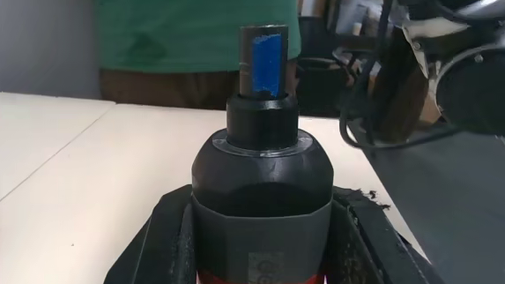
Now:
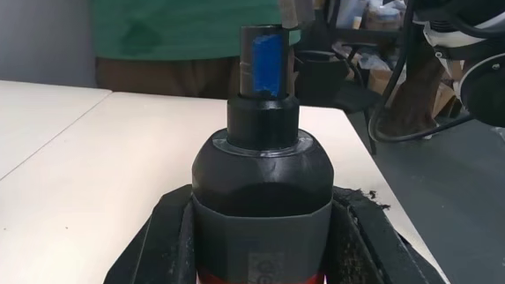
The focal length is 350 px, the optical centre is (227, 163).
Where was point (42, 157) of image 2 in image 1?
[47, 172]
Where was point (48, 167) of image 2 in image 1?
[53, 182]
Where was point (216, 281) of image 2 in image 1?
on the gripper
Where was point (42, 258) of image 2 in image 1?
[49, 277]
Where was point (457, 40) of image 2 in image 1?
moved
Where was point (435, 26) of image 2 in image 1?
moved
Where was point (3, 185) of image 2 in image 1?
[9, 201]
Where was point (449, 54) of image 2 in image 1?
moved
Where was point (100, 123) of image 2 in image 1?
[104, 136]
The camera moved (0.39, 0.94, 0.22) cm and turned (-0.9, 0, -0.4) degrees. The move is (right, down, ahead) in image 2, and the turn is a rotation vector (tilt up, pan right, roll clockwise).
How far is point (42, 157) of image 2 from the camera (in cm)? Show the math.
Same point in image 1: (47, 172)
Lens distortion: small
With the camera's turn undone = (47, 172) rotated by (0.9, 0, 0.4) degrees = (47, 165)
Parallax in y = 165 − 157 = 8 px, too small to triangulate
Estimated depth ≈ 38.5 cm
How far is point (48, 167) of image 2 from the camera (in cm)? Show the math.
Same point in image 1: (53, 182)
Lens distortion: small
With the camera's turn undone = (53, 182) rotated by (0.9, 0, 0.4) degrees = (53, 175)
Parallax in y = 175 − 167 = 8 px, too small to triangulate
Estimated depth ≈ 36.8 cm
